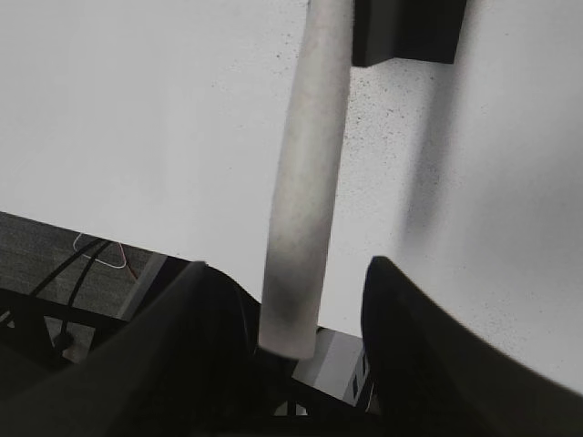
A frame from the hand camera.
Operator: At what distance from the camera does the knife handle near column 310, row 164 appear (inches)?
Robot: It's 4.8 inches away.
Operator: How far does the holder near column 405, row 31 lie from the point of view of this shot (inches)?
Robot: Roughly 9.3 inches from the viewpoint.
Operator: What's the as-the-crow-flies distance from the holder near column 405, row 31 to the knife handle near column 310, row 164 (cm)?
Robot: 14.9 centimeters
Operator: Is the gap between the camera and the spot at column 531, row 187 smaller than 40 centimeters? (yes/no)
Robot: yes
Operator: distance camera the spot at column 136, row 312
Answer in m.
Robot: Somewhere near 0.584 meters.
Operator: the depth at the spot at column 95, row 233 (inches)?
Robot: 13.9 inches from the camera.
